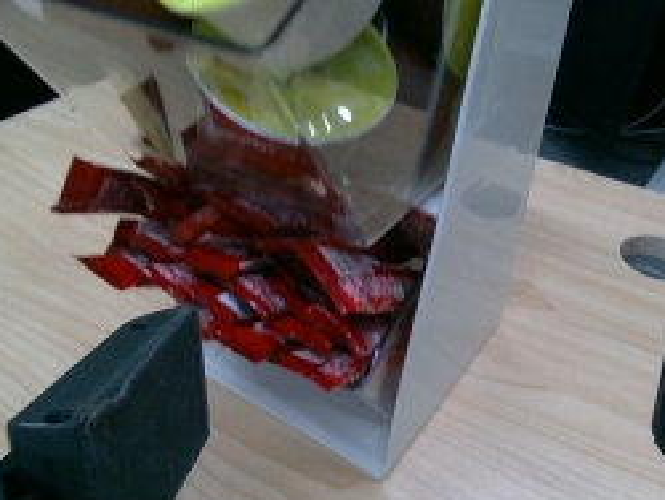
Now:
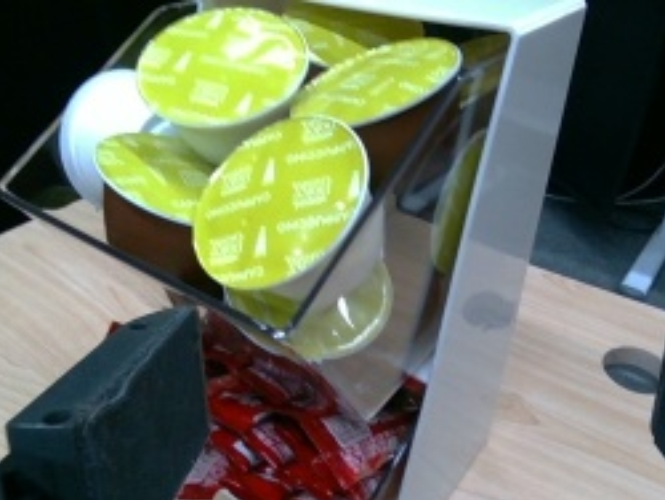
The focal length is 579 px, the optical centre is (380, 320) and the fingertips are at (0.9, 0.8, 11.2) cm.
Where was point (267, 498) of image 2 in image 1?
[256, 348]
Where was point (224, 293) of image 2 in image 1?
[191, 27]
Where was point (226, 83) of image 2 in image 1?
out of view
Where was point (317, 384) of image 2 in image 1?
[310, 203]
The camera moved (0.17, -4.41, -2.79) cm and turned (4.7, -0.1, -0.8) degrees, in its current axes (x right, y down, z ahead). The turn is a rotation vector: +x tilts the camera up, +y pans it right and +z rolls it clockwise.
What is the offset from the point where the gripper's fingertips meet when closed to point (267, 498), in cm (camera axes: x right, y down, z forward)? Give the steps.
In image 1: (256, 348)
Lens distortion: small
Corrected for the turn = (256, 348) rotated by (-4.7, 0.1, 0.8) degrees = (255, 394)
Parallax in y = 394 - 498 = -104 px
Pixels from centre = 394 - 320 = 74 px
Depth = (focal length * move down - pixels from centre * move ahead) / parallax = (579 * (-4.41) - 74 * (-2.79)) / (-104) = (-2553.39 - (-206.46)) / (-104) = -2346.93 / (-104) = 22.6 cm
Right of the camera = (x - centre x) * depth / focal length = (267 - 380) * 22.6 / 579 = -4.4 cm
Down from the camera = (y - centre y) * depth / focal length = (498 - 320) * 22.6 / 579 = 6.9 cm
Offset = (right, down, depth) - fingertips = (-4.4, 6.9, 22.6) - (0.9, 0.8, 11.2) = (-5.3, 6.1, 11.4) cm
Would the fingertips close on that exact spot? no
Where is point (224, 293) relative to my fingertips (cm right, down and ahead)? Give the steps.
In image 1: (191, 27)
Lens distortion: small
Corrected for the turn = (191, 27) rotated by (-4.7, 0.1, 0.8) degrees = (203, 82)
Parallax in y = 82 - 293 = -211 px
Pixels from centre = 82 - 320 = -238 px
Depth = (focal length * move down - pixels from centre * move ahead) / parallax = (579 * (-4.41) - (-238) * (-2.79)) / (-211) = (-2553.39 - 664.02) / (-211) = -3217.41 / (-211) = 15.2 cm
Right of the camera = (x - centre x) * depth / focal length = (224 - 380) * 15.2 / 579 = -4.1 cm
Down from the camera = (y - centre y) * depth / focal length = (293 - 320) * 15.2 / 579 = -0.7 cm
Offset = (right, down, depth) - fingertips = (-4.1, -0.7, 15.2) - (0.9, 0.8, 11.2) = (-5.0, -1.5, 4.0) cm
Would the fingertips close on that exact spot? no
